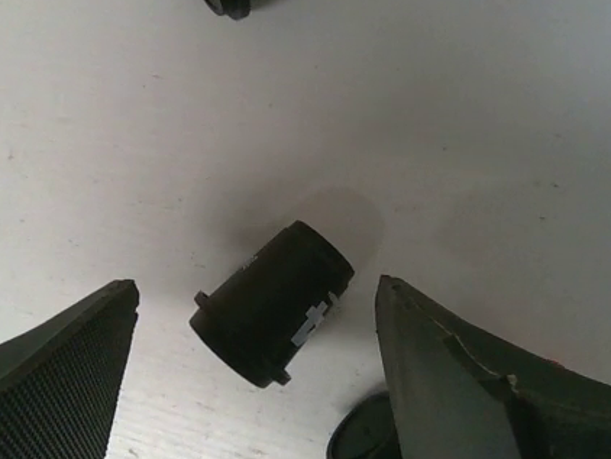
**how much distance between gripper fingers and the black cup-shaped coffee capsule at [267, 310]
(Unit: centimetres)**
The gap is 1.1 centimetres.

